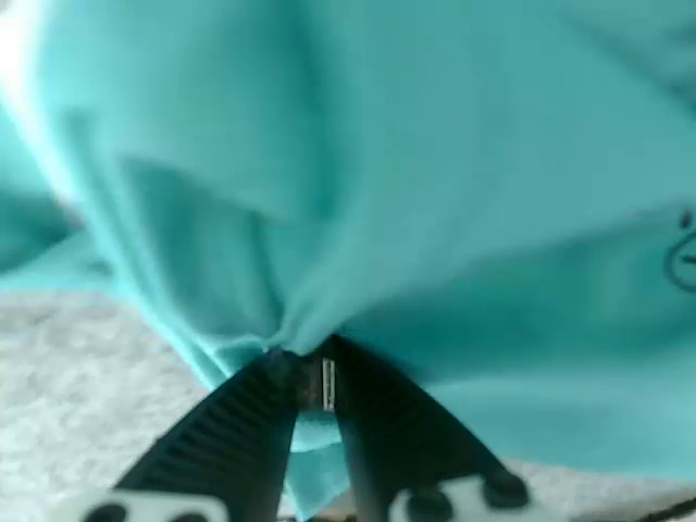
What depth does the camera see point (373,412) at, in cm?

9.7 cm

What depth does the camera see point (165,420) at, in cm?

16.3 cm

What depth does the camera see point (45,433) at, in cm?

16.9 cm

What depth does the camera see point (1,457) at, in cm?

18.4 cm

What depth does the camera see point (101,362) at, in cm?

13.8 cm

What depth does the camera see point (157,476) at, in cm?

8.3 cm

